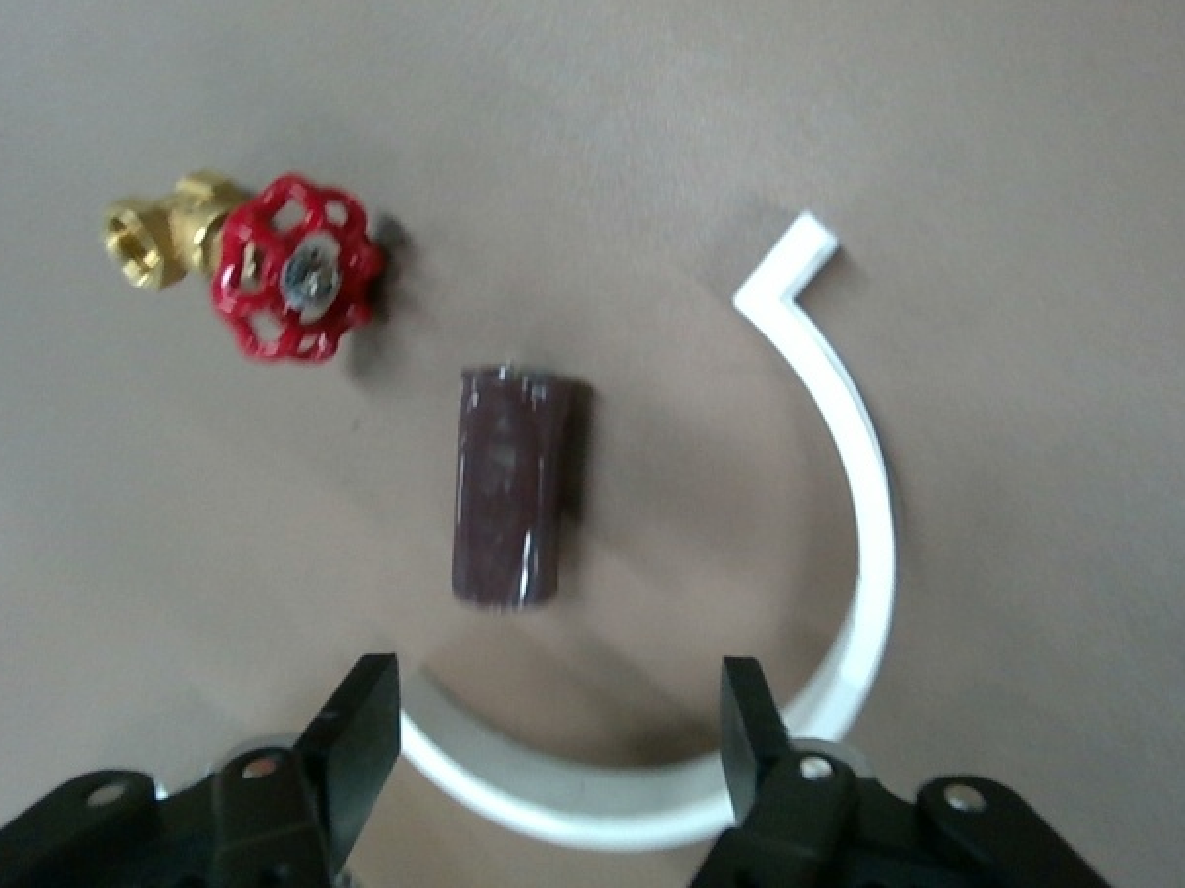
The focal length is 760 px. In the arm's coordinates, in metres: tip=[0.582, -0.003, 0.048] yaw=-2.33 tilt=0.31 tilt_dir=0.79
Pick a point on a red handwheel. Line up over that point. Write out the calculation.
Red handwheel: pixel (294, 270)
Where the gripper would land: (626, 631)
Error right in the picture ≈ -0.073 m
Error up in the picture ≈ 0.100 m
Picture right, in the arm's axes = (cos(yaw), sin(yaw)) = (cos(-2.33), sin(-2.33)) = (-0.688, -0.725)
Picture up, in the arm's axes = (-sin(yaw), cos(yaw)) = (0.725, -0.688)
Move = error right × picture right + error up × picture up = -0.073 × (-0.688, -0.725) + 0.100 × (0.725, -0.688) = (0.123, -0.016) m
Goal = tip + move = (0.582, -0.003) + (0.123, -0.016) = (0.705, -0.019) m
Length of the move = √(0.123² + (-0.016)²) = 0.124 m
Lined up before moving (within 0.02 m)? 0.124 ≥ 0.02, so no
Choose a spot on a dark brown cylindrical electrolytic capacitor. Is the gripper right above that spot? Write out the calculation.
Dark brown cylindrical electrolytic capacitor: pixel (509, 489)
Where the gripper would land: (626, 631)
Error right in the picture ≈ -0.024 m
Error up in the picture ≈ 0.043 m
Picture right, in the arm's axes = (cos(yaw), sin(yaw)) = (cos(-2.33), sin(-2.33)) = (-0.688, -0.725)
Picture up, in the arm's axes = (-sin(yaw), cos(yaw)) = (0.725, -0.688)
Move = error right × picture right + error up × picture up = -0.024 × (-0.688, -0.725) + 0.043 × (0.725, -0.688) = (0.048, -0.012) m
Goal = tip + move = (0.582, -0.003) + (0.048, -0.012) = (0.630, -0.015) m
Length of the move = √(0.048² + (-0.012)²) = 0.049 m
Lined up (within 0.02 m)? 0.049 ≥ 0.02, so no
